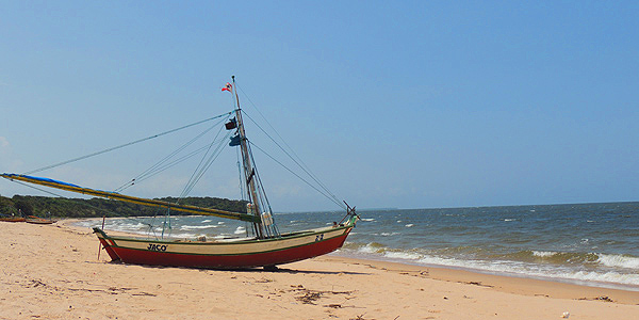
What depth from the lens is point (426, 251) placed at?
82.0 ft

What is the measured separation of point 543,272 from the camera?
1731 centimetres

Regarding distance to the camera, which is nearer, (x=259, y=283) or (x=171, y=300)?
(x=171, y=300)

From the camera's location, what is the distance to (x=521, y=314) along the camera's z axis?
9.07 meters

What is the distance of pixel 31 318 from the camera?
230 inches

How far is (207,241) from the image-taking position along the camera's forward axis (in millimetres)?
15047

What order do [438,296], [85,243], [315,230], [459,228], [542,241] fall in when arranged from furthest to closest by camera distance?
1. [459,228]
2. [542,241]
3. [85,243]
4. [315,230]
5. [438,296]

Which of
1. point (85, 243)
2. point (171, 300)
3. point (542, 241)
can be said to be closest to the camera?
point (171, 300)

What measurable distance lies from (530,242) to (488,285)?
16087 mm

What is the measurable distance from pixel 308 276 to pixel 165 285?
4.97 meters

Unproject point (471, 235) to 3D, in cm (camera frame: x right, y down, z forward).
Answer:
(1221, 604, 3491)

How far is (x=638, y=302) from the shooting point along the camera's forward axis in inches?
457

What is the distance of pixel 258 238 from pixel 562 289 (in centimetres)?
1009

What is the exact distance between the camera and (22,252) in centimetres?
1422

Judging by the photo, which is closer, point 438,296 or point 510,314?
point 510,314

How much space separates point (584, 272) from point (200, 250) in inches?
570

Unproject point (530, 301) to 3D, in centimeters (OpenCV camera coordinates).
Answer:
(521, 347, 1068)

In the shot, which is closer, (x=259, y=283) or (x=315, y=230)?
(x=259, y=283)

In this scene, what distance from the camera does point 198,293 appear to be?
9219 mm

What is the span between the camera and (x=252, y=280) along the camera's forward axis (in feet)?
40.5

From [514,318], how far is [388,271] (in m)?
8.80

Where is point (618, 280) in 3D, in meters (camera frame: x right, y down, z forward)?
(10.48, 4.20, 15.21)

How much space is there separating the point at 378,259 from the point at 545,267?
7888 mm
